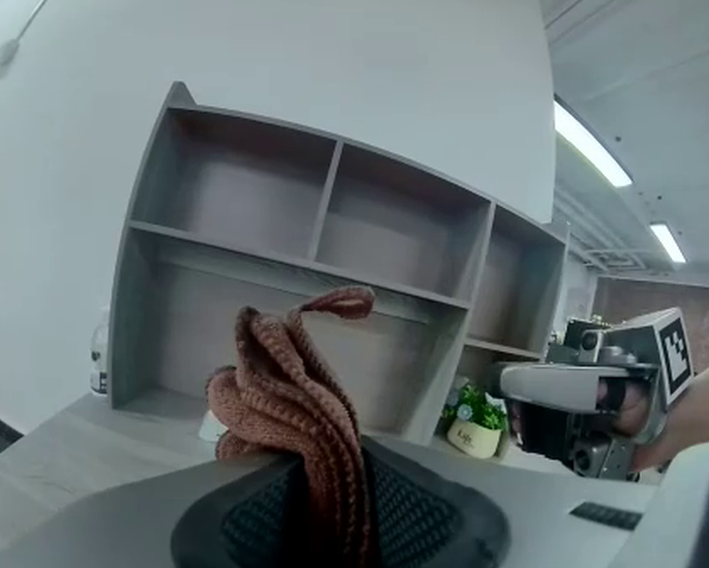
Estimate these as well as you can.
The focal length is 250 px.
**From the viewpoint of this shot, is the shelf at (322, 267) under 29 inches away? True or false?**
True

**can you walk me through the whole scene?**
a gripper in the foreground is holding up a bunched reddish-brown cloth in front of a mostly empty grey shelf unit on a desk. on the right, someone's hand is in a device with a black and white square marker on it, close to a small green plant in a pale pot. behind that there's a ceiling with long bright lights, and a clear bottle stands at the left end of the desk.

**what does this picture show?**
a gripper holding a brownish towel in front of a grey desk shelf, with a person's hand working another device on the right.

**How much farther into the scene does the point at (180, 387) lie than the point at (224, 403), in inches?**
14.7 inches

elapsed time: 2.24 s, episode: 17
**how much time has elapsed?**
2.24 s

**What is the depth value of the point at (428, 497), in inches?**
2.2 inches

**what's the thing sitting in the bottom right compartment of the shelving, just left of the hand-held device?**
a potted plant

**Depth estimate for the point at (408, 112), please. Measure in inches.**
23.1 inches

